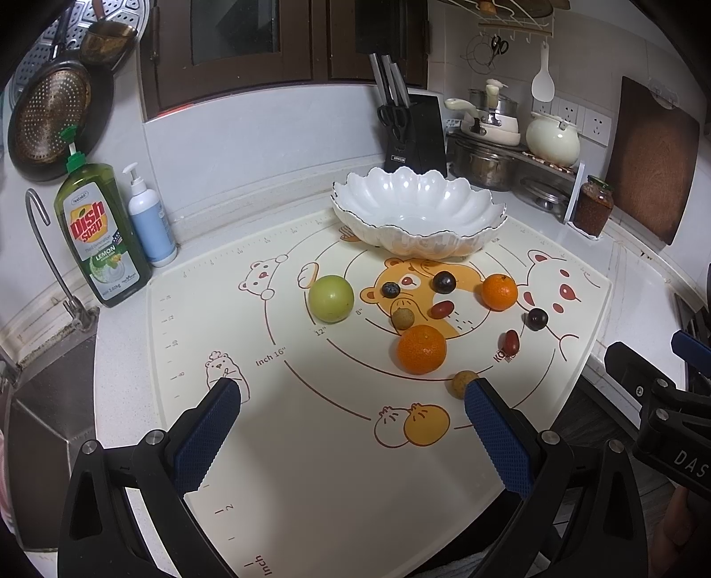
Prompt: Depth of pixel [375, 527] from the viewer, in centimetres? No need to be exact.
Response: approximately 15 cm

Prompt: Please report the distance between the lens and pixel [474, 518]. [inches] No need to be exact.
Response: approximately 6 in

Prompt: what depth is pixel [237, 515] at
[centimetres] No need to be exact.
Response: approximately 15 cm

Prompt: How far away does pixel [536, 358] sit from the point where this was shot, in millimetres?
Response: approximately 249 mm

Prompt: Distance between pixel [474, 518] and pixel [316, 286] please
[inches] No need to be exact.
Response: approximately 10 in

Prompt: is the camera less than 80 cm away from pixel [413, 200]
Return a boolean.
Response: true

